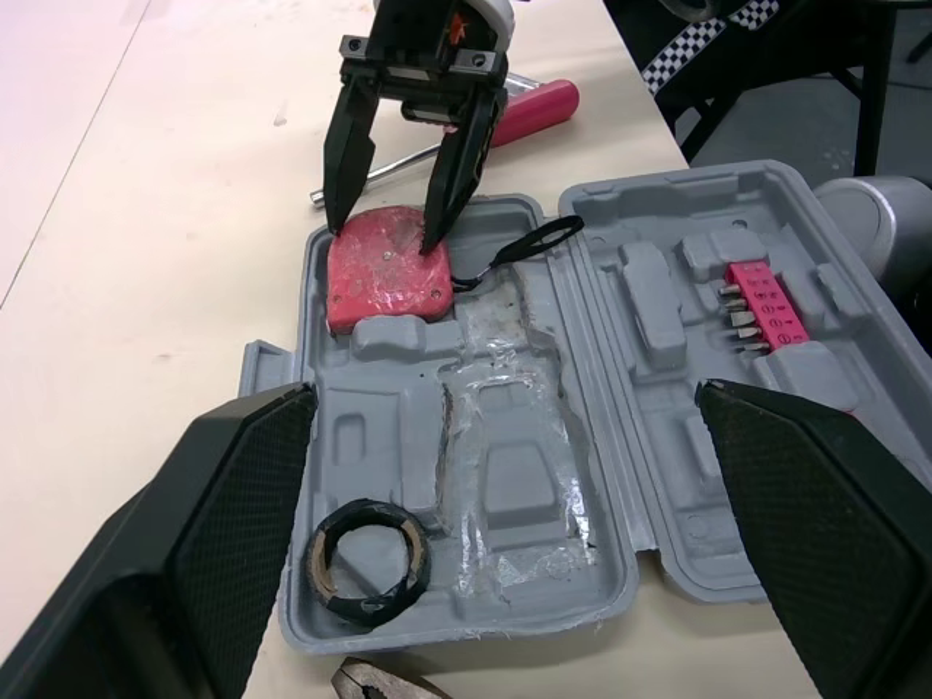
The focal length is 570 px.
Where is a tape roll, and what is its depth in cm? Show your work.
Pixel: (370, 612)
Endpoints: (319, 600), (417, 523)
Apparent span = √((417 - 319)² + (600 - 523)²) = 125 px
Actual span ≈ 4.2 cm
Depth = focal length · actual span / apparent span = 570 · 4.2 / 125 = 19.2 cm
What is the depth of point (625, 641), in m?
0.18
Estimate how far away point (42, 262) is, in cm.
35.6
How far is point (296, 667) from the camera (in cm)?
19.6
